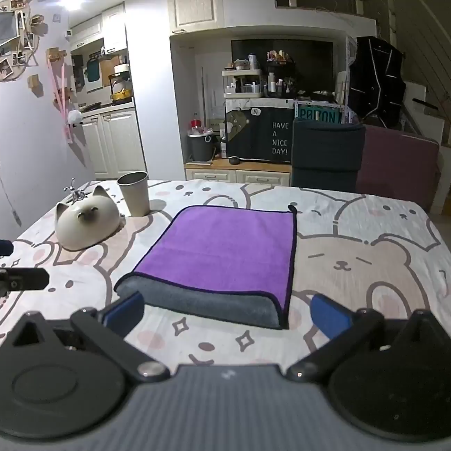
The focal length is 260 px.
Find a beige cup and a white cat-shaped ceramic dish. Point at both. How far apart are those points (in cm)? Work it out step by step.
Beige cup: pixel (138, 201), depth ≈ 63.2 cm
White cat-shaped ceramic dish: pixel (82, 224), depth ≈ 52.9 cm
Difference across the image ≈ 12.3 cm
Depth difference = 63.2 - 52.9 = 10.3 cm
Distance = sqrt(difference across the image^2 + depth difference^2) = sqrt(12.3^2 + 10.3^2) = 16.0 cm
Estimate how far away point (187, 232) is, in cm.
58.0
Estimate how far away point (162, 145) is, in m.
2.309
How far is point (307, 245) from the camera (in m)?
0.521
